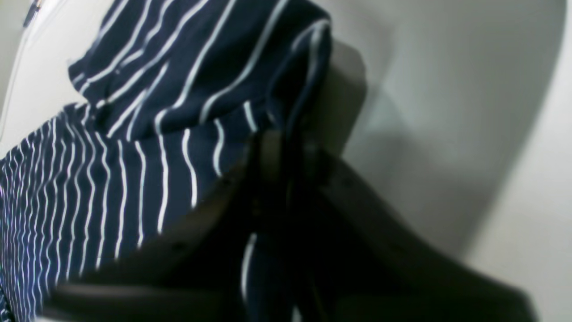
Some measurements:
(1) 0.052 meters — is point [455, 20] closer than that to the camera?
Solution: nope
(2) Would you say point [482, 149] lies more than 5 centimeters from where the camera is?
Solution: yep
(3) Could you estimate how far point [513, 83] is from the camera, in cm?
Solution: 8 centimeters
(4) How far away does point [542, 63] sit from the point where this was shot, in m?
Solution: 0.08 meters
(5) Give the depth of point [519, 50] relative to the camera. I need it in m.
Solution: 0.08 meters
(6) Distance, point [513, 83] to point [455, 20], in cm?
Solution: 3 centimeters
